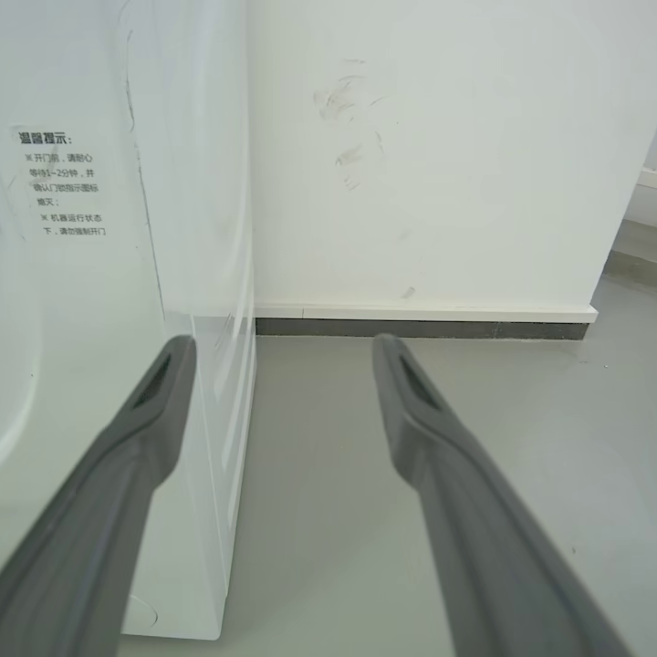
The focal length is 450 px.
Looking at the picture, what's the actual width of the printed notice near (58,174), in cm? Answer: My estimate is 3.7 cm.
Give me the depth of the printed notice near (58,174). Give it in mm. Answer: I'd estimate 196 mm.
